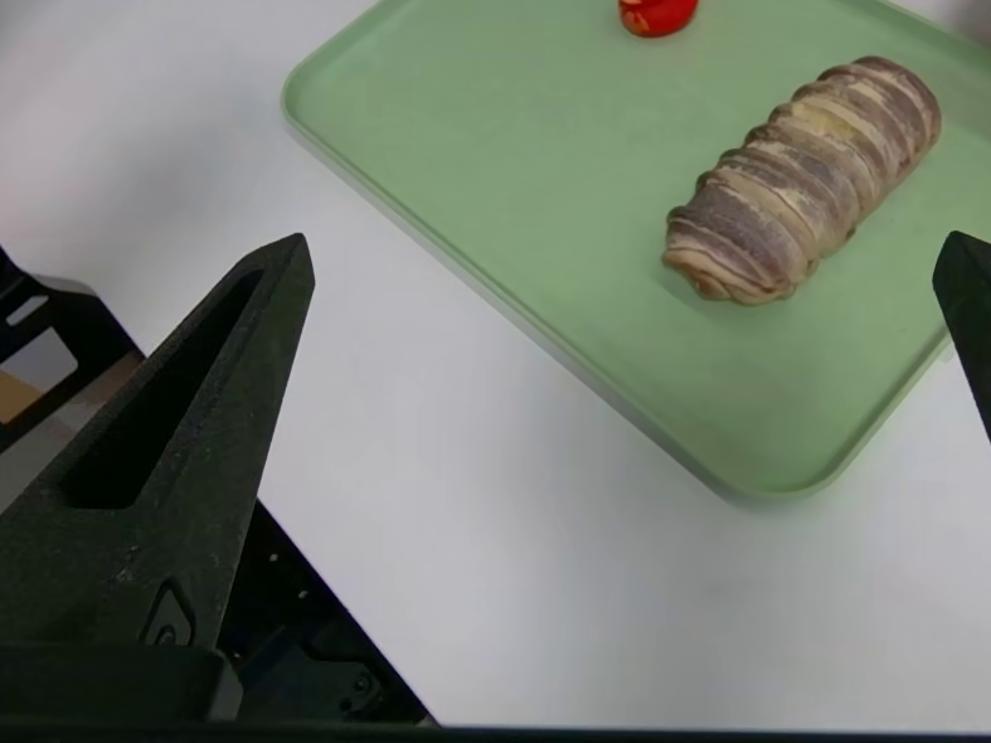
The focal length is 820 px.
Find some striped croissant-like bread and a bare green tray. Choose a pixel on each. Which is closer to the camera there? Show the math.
Striped croissant-like bread: pixel (792, 187), depth ≈ 35.9 cm
Bare green tray: pixel (524, 124), depth ≈ 45.6 cm
Comparison: 35.9 < 45.6
Answer: striped croissant-like bread
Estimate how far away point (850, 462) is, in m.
0.335
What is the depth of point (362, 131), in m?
0.473
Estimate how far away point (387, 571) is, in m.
0.350
